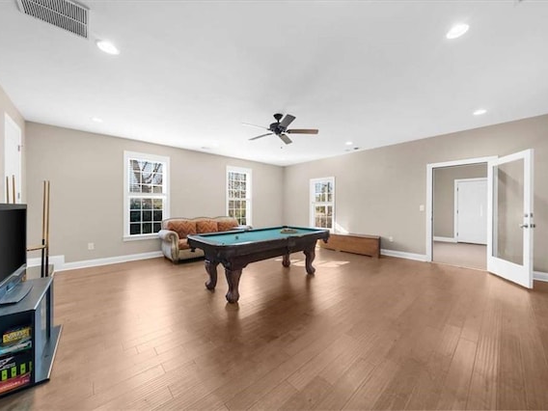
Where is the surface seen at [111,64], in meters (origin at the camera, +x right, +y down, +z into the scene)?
(-1.62, -1.41, 2.37)

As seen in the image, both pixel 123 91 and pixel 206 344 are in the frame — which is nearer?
pixel 206 344

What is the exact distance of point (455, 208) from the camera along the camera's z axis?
7.15m

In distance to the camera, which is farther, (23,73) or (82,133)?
(82,133)

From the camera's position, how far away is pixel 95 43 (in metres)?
2.08

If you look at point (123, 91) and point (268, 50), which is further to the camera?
point (123, 91)

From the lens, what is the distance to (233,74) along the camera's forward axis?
2.51 m

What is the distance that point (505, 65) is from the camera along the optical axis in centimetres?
225

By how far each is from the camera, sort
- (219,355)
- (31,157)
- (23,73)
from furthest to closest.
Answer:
(31,157) > (23,73) > (219,355)

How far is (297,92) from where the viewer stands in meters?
2.86

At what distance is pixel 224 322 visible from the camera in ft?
7.77

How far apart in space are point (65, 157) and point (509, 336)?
6.72 meters

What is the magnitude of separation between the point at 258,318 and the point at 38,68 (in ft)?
11.4

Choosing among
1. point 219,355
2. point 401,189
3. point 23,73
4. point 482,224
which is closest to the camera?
point 219,355

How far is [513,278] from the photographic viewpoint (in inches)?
132

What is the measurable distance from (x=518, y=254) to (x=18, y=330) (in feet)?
18.6

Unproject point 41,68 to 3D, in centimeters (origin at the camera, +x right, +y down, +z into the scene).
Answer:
(-239, -142, 246)

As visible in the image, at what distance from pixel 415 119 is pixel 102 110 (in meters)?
4.87

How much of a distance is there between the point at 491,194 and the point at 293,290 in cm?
375

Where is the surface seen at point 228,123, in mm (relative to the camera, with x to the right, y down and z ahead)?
(-778, -1398, 3996)

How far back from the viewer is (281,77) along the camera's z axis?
8.31ft

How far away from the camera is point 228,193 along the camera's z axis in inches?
263

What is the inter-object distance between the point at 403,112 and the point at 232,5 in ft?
9.55
